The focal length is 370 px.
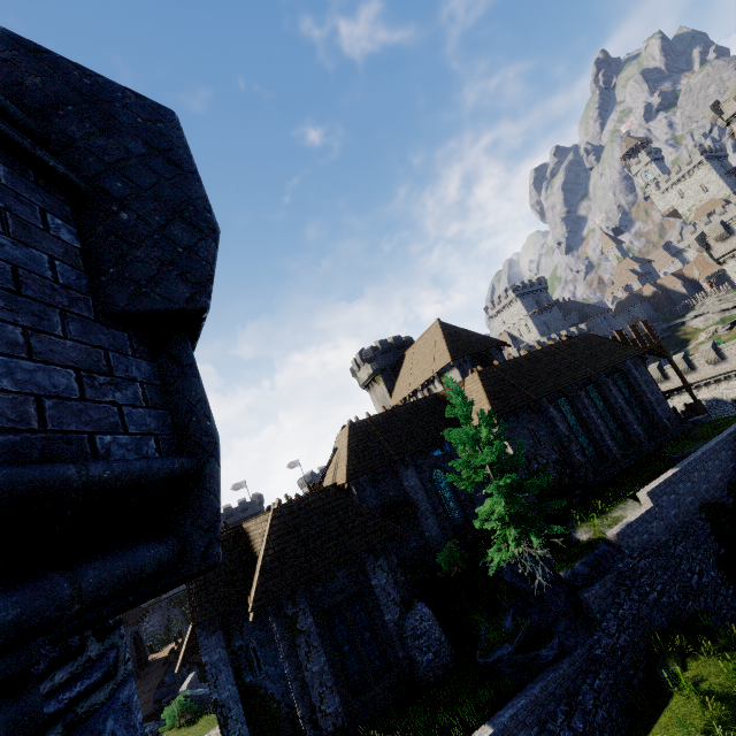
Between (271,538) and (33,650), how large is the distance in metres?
17.5

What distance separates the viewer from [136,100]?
104 inches

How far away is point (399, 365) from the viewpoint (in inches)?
1886

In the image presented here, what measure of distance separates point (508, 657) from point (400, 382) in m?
33.2

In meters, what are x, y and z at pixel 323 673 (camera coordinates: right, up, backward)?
(-1.77, -12.22, -14.73)

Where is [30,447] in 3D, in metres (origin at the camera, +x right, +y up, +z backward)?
(-1.18, -0.28, -1.29)

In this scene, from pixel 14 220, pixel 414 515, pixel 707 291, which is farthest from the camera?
pixel 707 291

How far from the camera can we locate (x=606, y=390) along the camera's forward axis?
25578 mm

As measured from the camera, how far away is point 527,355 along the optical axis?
2673 cm

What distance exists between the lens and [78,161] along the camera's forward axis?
2.20 m

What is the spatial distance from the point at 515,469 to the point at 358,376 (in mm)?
38005

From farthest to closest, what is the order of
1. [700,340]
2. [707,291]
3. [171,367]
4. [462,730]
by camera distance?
[707,291], [700,340], [462,730], [171,367]

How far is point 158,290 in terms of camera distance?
2.10 m

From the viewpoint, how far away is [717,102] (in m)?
48.0

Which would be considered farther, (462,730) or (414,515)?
(414,515)

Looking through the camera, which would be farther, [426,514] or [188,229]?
[426,514]

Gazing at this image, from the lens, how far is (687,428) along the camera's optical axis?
2605cm

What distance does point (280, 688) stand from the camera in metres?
16.7

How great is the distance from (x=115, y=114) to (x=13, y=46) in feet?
2.04

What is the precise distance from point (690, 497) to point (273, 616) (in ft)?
67.5

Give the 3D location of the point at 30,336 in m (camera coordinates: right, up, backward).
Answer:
(-1.35, 0.13, -1.47)

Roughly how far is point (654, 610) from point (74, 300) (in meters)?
21.1
